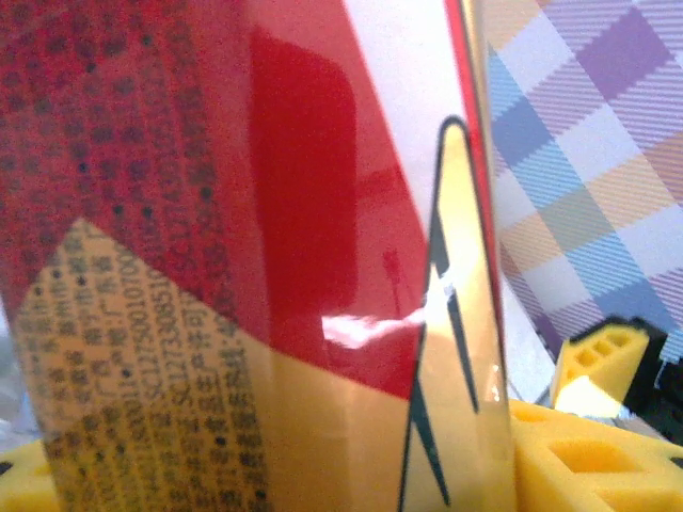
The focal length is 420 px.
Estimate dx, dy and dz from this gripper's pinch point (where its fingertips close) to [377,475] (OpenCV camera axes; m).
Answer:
(0.004, -0.008, -0.041)

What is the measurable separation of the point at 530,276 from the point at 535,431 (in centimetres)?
78.0

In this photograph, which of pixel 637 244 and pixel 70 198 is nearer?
pixel 70 198

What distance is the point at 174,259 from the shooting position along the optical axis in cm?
5.1

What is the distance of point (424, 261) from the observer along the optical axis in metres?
0.05

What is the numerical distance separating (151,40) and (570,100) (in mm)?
748

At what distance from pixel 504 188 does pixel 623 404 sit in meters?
0.58

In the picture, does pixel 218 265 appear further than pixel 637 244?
No

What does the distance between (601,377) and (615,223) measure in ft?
1.75

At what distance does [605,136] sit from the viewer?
24.79 inches

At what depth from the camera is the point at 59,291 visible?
0.05 meters

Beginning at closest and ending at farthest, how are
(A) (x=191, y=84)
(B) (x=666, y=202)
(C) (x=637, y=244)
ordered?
(A) (x=191, y=84) → (B) (x=666, y=202) → (C) (x=637, y=244)

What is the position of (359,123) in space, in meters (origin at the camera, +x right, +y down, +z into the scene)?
(0.003, -0.016, 0.051)

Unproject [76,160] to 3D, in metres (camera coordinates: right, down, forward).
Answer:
(-0.031, -0.012, 0.050)

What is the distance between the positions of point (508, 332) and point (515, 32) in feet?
1.60

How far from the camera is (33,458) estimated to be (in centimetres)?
6.4

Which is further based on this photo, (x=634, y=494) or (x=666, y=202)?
(x=666, y=202)

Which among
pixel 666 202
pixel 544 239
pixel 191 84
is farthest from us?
pixel 544 239

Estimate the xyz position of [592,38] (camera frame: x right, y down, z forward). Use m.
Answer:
(0.376, -0.319, 0.606)

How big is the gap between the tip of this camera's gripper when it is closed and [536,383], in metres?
0.67

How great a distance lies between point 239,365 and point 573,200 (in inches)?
29.96

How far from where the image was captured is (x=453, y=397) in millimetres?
55

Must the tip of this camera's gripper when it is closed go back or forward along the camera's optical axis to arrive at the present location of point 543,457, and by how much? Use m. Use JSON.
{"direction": "back", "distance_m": 0.030}

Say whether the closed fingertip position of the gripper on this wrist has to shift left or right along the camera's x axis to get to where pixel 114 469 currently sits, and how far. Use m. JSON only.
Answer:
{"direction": "left", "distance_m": 0.028}

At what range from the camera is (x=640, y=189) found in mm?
617

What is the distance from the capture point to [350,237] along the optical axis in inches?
2.01

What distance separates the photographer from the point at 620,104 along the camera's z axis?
605 mm
